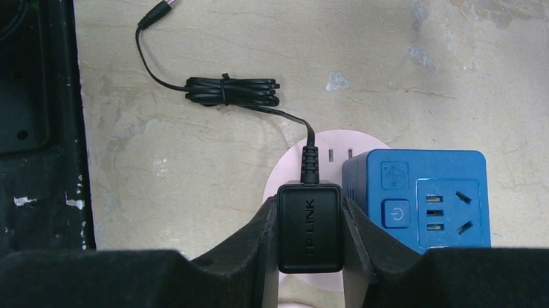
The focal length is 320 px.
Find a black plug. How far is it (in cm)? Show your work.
Position in the image: (310, 202)
Endpoints: (310, 185), (310, 272)
Apparent size = 272 - 185 = 87 px
True size ≈ 3.3 cm
Distance = focal length · true size / apparent size = 320 · 3.3 / 87 = 12.1 cm
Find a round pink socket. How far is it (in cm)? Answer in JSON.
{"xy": [339, 141], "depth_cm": 23.7}
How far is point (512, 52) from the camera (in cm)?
26.4
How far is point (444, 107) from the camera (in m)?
0.250
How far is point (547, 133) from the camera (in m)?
0.258
